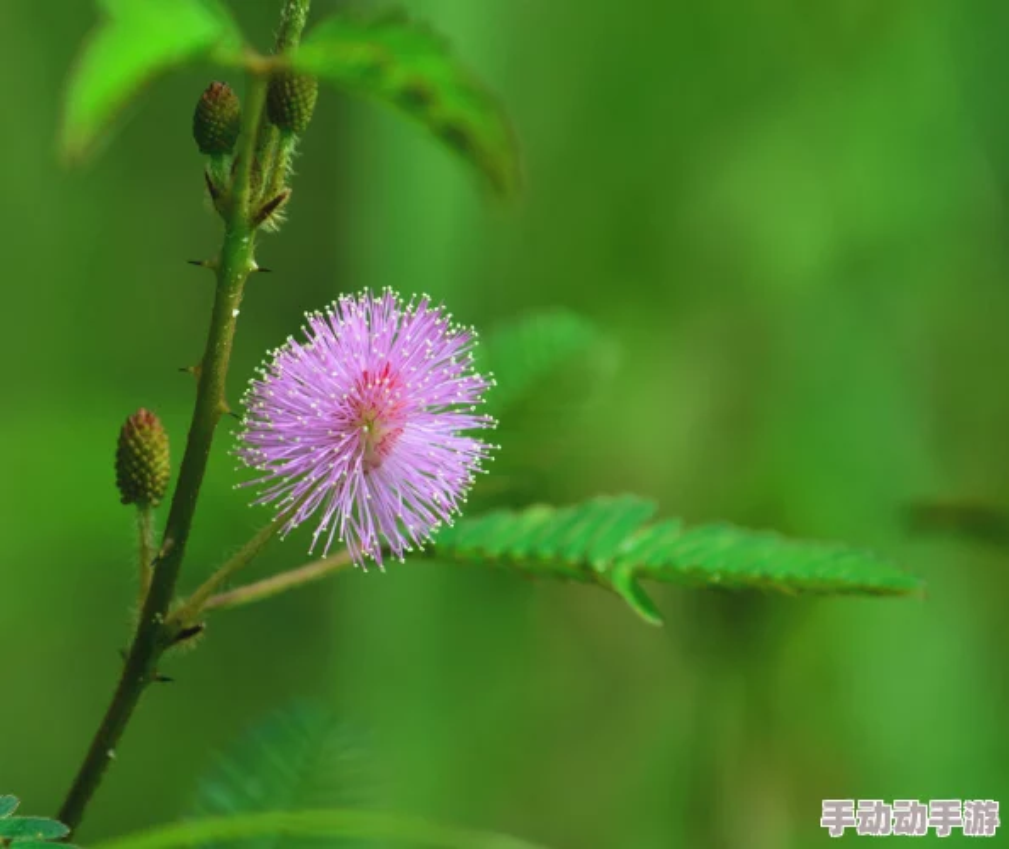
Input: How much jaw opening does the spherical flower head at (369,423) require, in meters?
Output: Approximately 0.020 meters.
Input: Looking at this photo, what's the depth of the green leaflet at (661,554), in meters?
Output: Somewhere near 0.143 meters.
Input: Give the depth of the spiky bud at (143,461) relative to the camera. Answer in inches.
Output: About 5.2 inches.
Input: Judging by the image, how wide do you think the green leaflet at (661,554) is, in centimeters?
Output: It's about 0.9 centimeters across.
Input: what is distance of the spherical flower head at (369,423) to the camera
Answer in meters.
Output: Close to 0.144 meters.
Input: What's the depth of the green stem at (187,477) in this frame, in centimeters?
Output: 12.1 centimeters or so.
